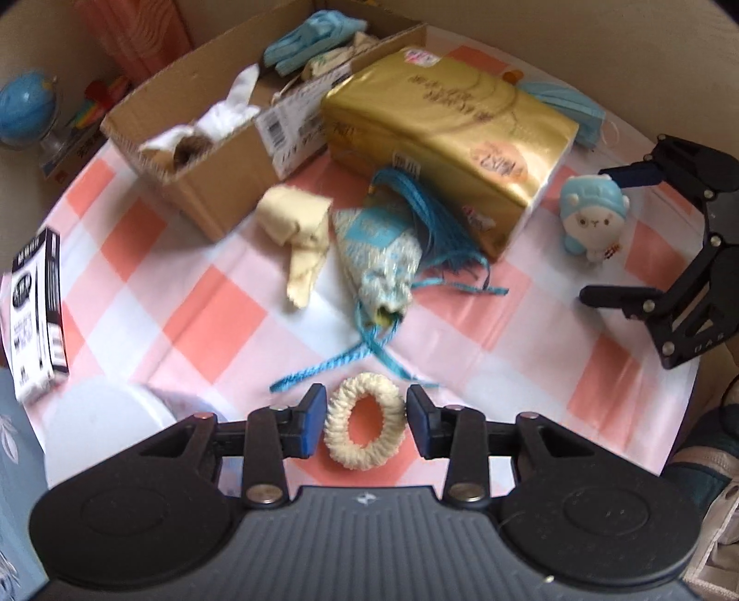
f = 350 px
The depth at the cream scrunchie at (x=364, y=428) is 173 millimetres.
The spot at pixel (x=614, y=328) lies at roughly 179 millimetres from the camera.
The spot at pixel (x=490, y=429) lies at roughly 100 millimetres from the camera.
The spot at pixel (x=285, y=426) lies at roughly 106 millimetres from the camera.
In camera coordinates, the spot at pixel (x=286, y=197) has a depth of 189 millimetres.
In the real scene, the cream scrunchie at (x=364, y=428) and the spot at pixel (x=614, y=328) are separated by 169 millimetres, point to point.
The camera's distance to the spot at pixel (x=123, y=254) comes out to 218 millimetres.
